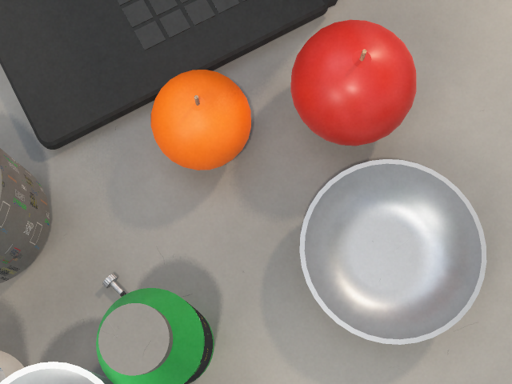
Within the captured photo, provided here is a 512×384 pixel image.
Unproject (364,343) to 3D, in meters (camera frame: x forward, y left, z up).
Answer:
(0.424, -0.068, -0.095)

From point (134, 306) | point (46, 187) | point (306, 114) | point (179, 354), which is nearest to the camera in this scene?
point (134, 306)

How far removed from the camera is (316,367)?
1.380 ft

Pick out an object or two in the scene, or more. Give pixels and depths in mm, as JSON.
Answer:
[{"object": "bottle", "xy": [154, 339], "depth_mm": 286}, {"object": "bolt", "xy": [114, 284], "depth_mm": 426}]

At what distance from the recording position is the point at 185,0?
1.529ft

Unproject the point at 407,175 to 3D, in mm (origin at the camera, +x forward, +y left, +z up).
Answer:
(427, -96, 10)

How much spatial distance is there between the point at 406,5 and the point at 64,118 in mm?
250

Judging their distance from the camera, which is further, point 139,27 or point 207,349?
point 139,27

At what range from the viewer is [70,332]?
1.395 ft

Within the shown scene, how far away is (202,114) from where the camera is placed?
39.9cm

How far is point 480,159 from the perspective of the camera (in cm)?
45.3

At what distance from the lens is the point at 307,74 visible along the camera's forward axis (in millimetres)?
403

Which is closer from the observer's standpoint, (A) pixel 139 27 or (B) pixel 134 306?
(B) pixel 134 306

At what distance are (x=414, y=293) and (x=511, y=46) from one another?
0.188 meters

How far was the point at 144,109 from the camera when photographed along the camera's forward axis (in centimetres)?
46.1

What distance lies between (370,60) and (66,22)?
0.697 feet

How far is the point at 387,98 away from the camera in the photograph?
394mm

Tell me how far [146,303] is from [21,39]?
24.0 centimetres
